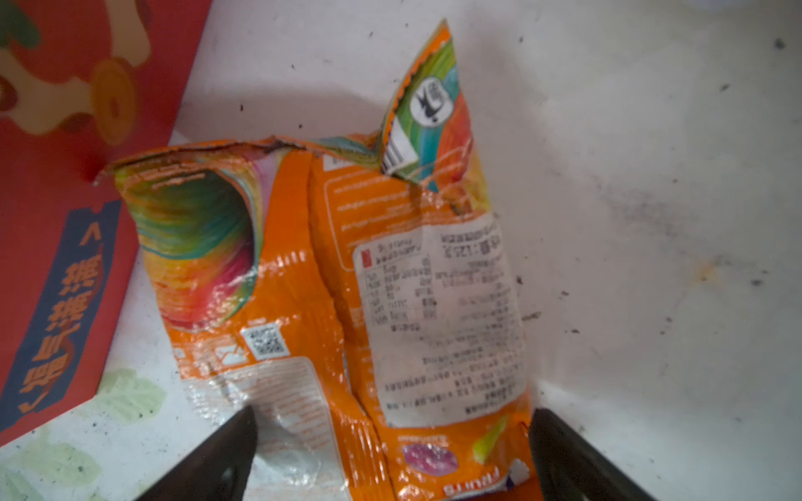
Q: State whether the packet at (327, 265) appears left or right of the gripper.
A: I'd say left.
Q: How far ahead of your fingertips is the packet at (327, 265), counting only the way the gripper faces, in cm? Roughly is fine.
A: 1 cm.
